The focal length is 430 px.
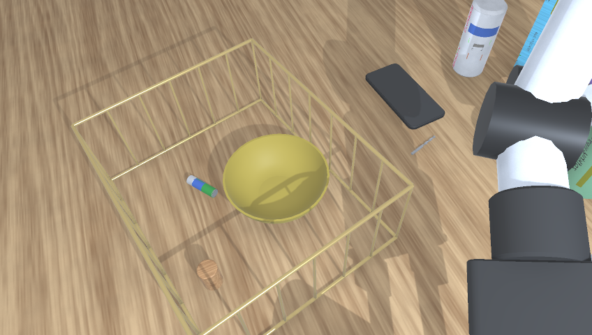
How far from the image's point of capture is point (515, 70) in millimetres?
594

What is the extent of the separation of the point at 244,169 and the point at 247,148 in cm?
3.3

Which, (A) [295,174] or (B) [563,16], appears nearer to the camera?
(B) [563,16]

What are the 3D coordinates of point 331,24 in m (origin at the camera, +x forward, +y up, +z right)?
(0.875, 0.294, 0.072)

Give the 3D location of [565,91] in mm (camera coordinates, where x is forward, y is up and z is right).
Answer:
(375, 67, 236)

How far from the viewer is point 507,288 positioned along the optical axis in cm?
35.1

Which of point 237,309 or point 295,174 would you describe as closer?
point 237,309

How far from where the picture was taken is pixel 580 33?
0.370 metres

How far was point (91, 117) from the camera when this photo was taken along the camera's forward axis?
56.6 centimetres

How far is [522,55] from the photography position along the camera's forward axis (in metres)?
0.714

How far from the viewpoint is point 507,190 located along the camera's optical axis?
366 millimetres

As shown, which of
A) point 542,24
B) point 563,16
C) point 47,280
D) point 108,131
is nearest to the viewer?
point 563,16

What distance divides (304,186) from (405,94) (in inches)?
9.98

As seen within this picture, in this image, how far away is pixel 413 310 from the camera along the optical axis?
0.528m

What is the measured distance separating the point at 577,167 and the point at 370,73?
1.168 feet

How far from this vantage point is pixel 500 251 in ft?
1.175

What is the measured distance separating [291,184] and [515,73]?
13.80 inches
